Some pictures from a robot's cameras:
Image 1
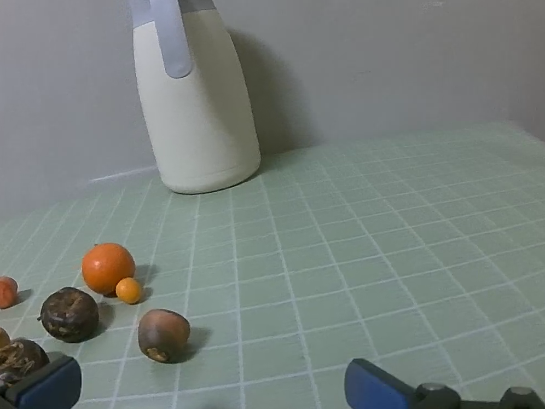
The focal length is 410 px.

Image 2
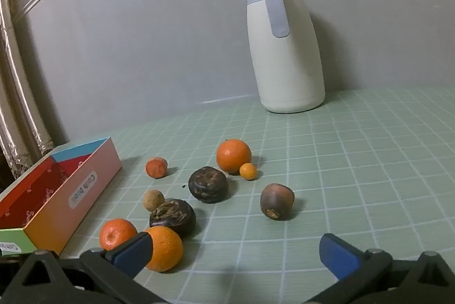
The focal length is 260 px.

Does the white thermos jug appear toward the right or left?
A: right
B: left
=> A: right
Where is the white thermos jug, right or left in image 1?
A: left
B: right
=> A: left
